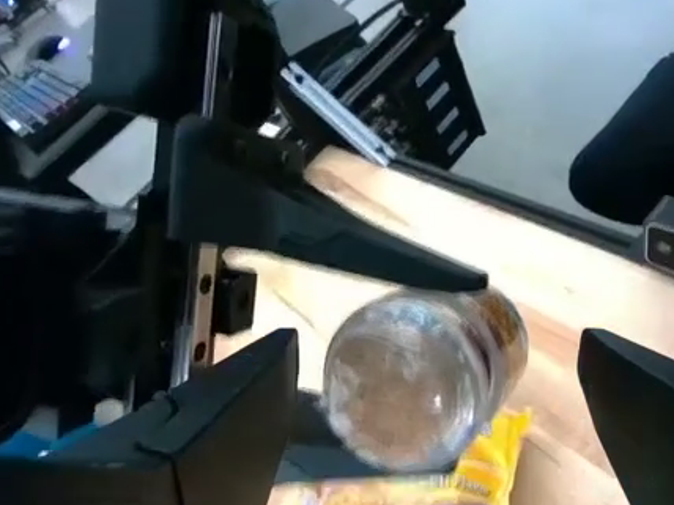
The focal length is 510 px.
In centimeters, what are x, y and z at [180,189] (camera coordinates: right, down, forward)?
(-3.5, -1.4, 11.9)

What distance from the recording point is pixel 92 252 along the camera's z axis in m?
0.13

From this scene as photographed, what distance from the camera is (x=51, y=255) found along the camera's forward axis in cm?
12.9

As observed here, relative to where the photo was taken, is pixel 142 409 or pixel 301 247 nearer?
pixel 142 409

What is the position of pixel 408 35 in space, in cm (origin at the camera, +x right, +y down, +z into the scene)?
(9.6, -28.7, 67.0)

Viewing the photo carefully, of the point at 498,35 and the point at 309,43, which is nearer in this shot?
the point at 309,43

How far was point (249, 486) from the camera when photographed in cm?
8.3

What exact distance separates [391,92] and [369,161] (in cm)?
13.7

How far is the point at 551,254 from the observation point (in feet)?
1.28

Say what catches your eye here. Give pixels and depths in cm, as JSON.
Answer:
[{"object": "jar", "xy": [414, 372], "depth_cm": 10.2}]

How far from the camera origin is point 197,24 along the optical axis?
13.6 centimetres

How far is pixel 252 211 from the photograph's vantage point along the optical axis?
125mm

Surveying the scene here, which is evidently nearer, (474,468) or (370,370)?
(370,370)

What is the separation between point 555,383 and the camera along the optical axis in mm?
329

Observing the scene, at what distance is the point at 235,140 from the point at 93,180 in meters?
0.96

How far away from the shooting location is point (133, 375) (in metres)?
0.14

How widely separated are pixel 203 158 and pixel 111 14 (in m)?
0.04

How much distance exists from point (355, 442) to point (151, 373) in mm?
66
